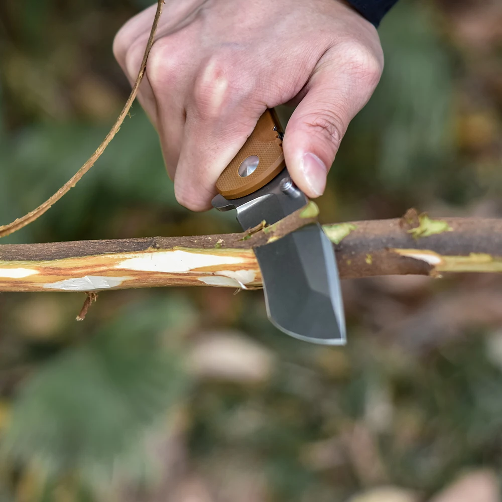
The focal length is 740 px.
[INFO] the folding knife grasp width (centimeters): 3.4
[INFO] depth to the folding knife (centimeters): 36.1
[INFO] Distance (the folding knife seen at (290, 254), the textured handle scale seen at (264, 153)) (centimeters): 6.3
